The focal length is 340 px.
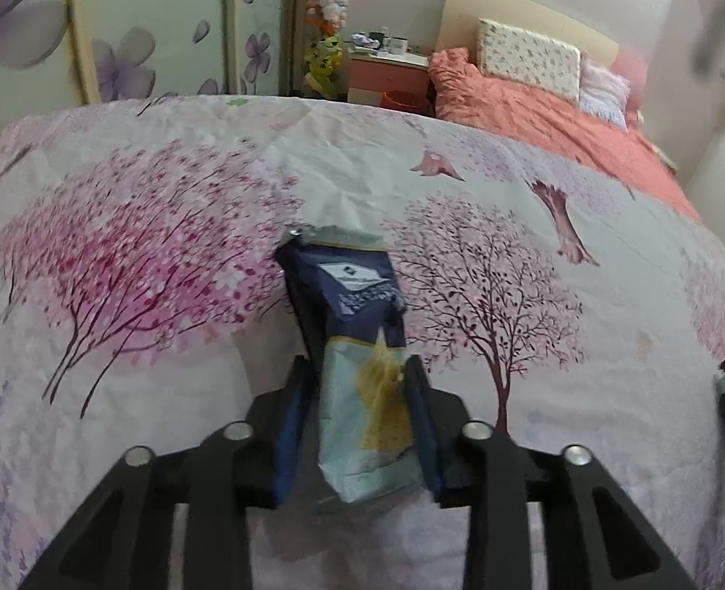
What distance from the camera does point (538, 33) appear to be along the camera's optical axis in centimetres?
134.3

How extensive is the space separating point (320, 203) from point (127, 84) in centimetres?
85.4

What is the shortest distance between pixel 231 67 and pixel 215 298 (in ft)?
4.626

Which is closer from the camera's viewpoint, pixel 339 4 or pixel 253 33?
pixel 253 33

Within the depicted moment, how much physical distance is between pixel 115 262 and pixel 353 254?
127 millimetres

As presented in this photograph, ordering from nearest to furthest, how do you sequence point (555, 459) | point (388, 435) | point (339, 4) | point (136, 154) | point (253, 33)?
point (555, 459) → point (388, 435) → point (136, 154) → point (253, 33) → point (339, 4)

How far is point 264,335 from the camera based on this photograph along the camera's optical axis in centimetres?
13.5

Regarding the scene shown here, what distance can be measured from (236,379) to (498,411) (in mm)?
105

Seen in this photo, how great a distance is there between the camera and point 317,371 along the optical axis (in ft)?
0.374

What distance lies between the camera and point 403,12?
4.806 feet

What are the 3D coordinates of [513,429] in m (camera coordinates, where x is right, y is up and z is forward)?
(0.061, -0.054, 0.122)

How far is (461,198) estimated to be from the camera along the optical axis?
21.4cm

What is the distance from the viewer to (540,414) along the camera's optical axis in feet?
0.416

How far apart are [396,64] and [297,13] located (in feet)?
2.248

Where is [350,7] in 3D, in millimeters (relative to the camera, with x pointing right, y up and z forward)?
(-66, 1659, 1462)

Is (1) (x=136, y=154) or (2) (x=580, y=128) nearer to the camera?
(1) (x=136, y=154)

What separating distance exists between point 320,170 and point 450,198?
0.087 m

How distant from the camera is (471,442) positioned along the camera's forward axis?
7.4 centimetres

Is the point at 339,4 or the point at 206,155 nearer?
the point at 206,155

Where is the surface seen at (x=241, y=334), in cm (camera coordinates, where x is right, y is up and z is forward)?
(-4.9, -1.6, 13.3)

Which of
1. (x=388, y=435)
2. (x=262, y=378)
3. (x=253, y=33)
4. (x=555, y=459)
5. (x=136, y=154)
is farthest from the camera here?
(x=253, y=33)

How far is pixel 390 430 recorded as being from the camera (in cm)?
10.2

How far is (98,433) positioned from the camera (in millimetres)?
95
